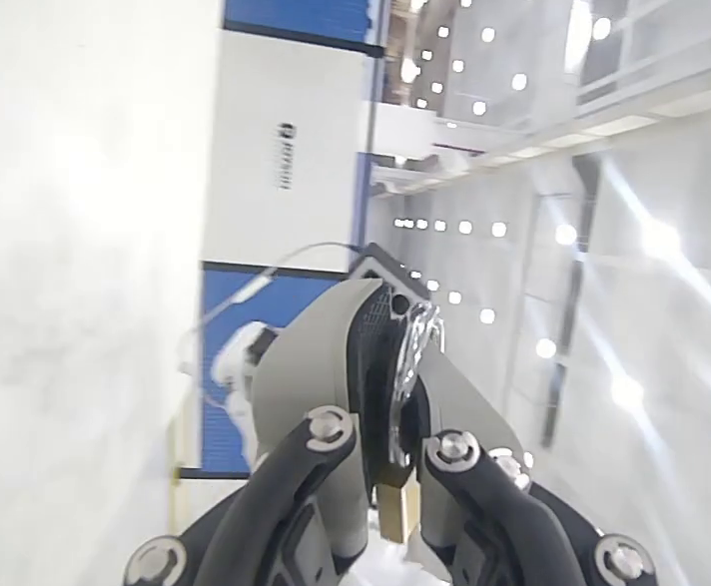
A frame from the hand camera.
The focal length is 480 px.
(1) Let me check the distance from the spot at pixel [393, 207] to the shackle located at [419, 340].
Solution: 7.66m.
(2) camera to the spot at pixel [393, 207] distance pls
Solution: 7.63m.
(3) Distance to the spot at pixel [330, 253] exceeds distance to the spot at pixel [62, 12] by how much?
Solution: 2.69m.
(4) Estimate how far from the lens the shackle located at [419, 340] is.
Solution: 0.12m.
(5) At what distance from the camera does the spot at pixel [70, 85] appear?
Solution: 0.29m.
(6) Taking depth into account, what's the distance between the spot at pixel [687, 480] and the spot at pixel [70, 85]?
Solution: 5.05m.
